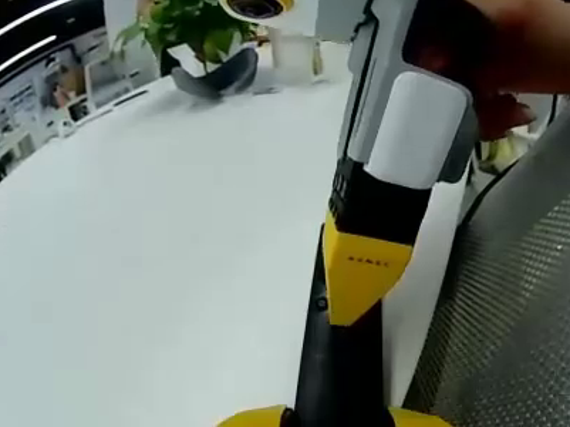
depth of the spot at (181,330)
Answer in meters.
The spot at (181,330) sits about 0.162 m away.
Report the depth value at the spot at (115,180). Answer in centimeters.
About 34.8 cm.
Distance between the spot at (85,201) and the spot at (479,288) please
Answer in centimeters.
That's roughly 41.4 cm.
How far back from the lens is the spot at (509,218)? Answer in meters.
The spot at (509,218) sits about 0.141 m away.
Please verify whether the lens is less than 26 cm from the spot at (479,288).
Yes
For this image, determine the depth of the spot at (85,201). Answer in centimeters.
Approximately 32.4 cm.
